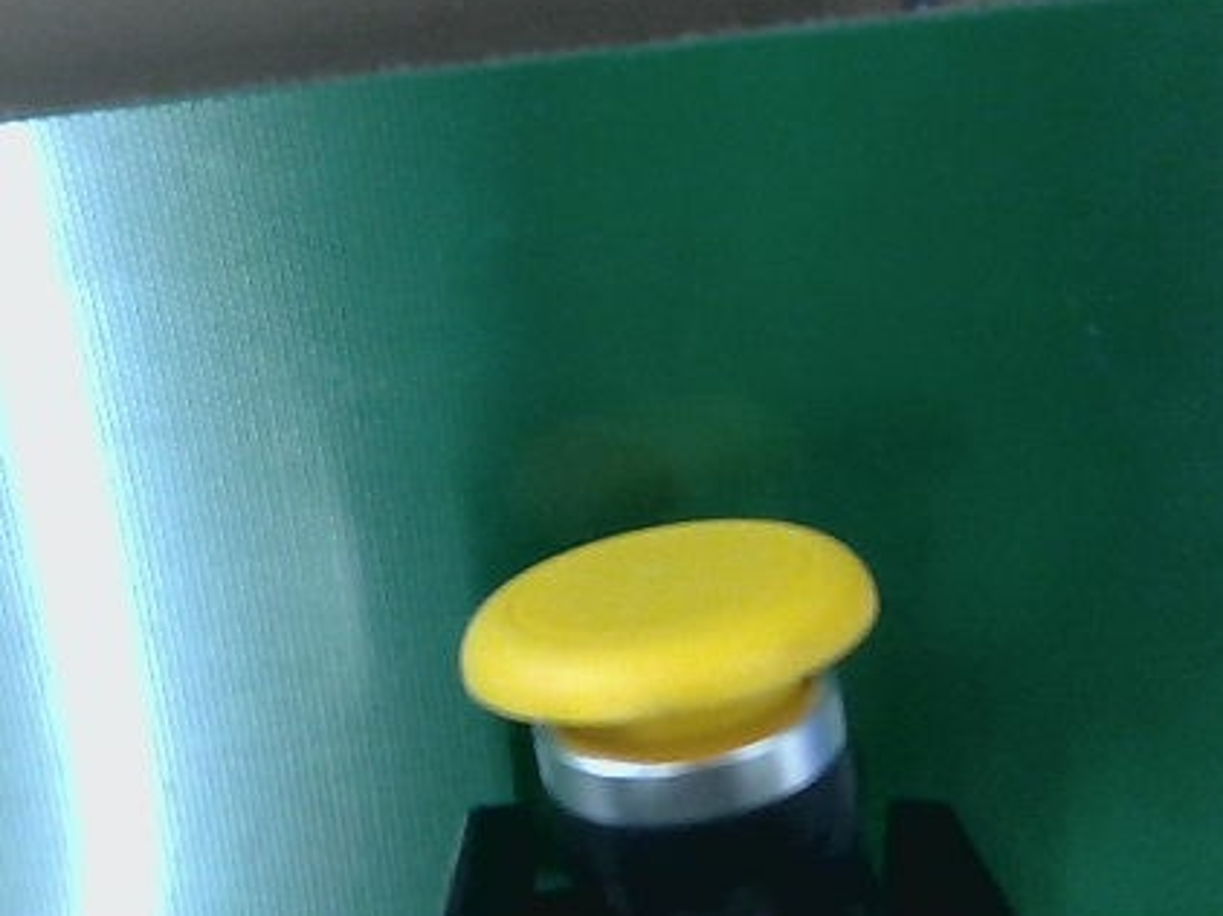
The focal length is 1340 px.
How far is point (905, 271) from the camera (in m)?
0.15
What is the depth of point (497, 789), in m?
0.16
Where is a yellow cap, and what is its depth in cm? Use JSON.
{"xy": [670, 644], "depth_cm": 12.4}
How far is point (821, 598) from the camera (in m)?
0.13
